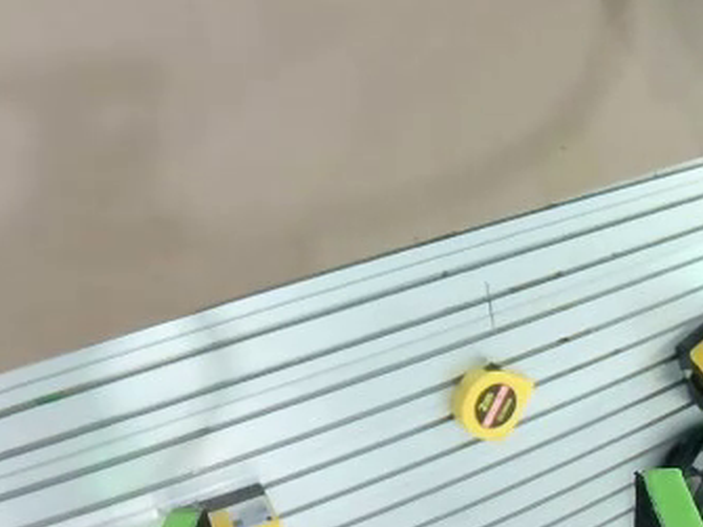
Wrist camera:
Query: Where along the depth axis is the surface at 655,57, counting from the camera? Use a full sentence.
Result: The camera sees the surface at 655,57 at a depth of 452 mm.
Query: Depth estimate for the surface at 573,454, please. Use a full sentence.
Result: From the lens, the surface at 573,454 is about 676 mm away.
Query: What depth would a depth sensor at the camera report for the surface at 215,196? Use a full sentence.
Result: The distance from the camera to the surface at 215,196 is 379 mm.
